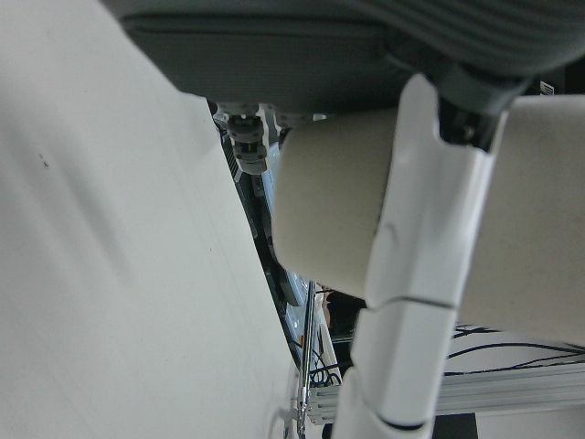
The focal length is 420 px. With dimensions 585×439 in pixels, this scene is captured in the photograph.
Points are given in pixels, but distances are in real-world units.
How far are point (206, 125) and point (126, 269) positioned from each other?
26.1 centimetres

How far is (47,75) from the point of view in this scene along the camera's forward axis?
281 millimetres

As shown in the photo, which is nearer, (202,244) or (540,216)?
(540,216)

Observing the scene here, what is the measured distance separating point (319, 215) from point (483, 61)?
0.05 m

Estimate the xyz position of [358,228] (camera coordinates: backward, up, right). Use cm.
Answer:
(-9.9, -0.2, 1.5)

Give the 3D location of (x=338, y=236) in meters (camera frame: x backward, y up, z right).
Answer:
(-0.102, -0.005, 0.011)

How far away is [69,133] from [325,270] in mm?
257

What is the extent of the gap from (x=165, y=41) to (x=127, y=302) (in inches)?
10.97

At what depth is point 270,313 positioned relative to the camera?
0.66 metres

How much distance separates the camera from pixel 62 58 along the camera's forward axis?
0.980 feet

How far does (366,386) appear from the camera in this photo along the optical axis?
0.09 meters

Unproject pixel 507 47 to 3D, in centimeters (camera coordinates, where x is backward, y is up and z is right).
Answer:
(-6.1, 2.5, 3.1)

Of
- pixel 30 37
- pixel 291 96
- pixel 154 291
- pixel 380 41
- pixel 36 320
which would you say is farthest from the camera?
pixel 154 291

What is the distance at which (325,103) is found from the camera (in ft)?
0.32

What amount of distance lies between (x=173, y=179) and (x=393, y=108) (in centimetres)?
36.0

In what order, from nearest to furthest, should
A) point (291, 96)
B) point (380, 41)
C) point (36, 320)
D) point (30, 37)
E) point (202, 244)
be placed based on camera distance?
1. point (380, 41)
2. point (291, 96)
3. point (36, 320)
4. point (30, 37)
5. point (202, 244)

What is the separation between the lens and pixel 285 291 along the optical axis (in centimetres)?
78.7

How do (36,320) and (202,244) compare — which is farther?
(202,244)

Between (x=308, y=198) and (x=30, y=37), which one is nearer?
(x=308, y=198)

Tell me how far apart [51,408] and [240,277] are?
1.085 ft

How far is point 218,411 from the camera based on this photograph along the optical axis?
1.434ft

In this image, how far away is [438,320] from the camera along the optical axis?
0.262ft

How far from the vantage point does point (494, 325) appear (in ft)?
0.34
